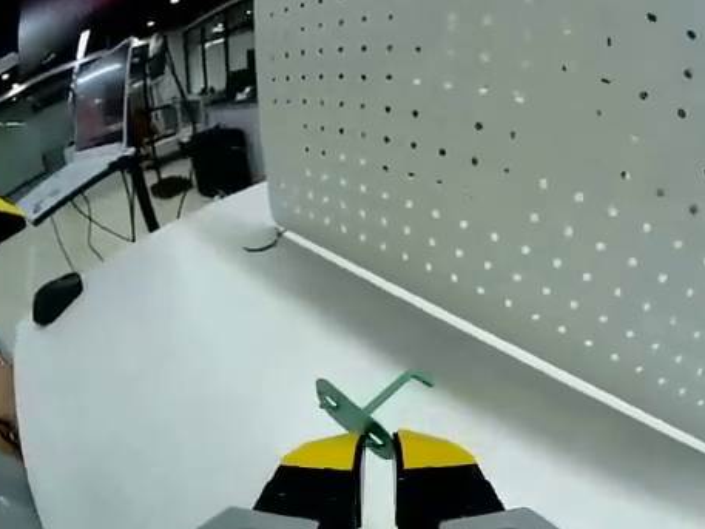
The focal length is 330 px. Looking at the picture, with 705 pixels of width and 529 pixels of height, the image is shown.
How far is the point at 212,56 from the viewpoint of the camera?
4191mm

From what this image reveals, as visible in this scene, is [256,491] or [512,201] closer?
[256,491]

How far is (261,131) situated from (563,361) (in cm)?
40.3

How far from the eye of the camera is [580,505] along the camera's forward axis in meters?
0.14

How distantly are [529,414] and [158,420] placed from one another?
29.5cm

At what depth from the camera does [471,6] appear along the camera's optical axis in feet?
0.50

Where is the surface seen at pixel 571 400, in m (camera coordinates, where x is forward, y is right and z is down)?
(0.208, 0.180, 0.111)

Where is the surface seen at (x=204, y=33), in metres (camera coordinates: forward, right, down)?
(3.999, -2.539, -3.855)

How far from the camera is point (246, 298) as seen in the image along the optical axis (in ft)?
1.08

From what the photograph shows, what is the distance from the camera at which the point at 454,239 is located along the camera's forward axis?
0.25 metres

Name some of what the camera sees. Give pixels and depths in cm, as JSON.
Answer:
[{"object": "pegboard", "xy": [574, 147], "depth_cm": 15.5}, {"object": "counter", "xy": [172, 364], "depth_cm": 25.6}]

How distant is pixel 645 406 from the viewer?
17.0 centimetres

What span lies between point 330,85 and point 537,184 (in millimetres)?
195

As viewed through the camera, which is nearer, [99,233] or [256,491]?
[256,491]

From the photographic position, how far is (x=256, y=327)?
296 millimetres

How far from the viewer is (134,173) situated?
665 millimetres

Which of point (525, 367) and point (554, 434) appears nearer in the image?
point (554, 434)

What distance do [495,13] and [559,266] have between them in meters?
0.18
